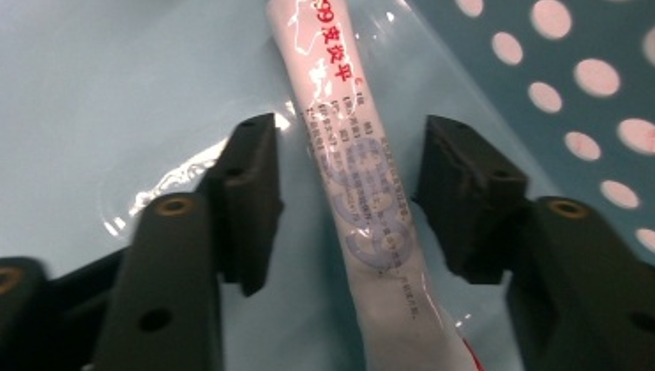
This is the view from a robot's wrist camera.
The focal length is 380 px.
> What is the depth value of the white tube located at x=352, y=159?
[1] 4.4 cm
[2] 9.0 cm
2
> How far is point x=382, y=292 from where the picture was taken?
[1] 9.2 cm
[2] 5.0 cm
1
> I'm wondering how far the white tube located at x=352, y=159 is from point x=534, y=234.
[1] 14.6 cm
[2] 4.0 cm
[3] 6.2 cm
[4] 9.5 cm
2
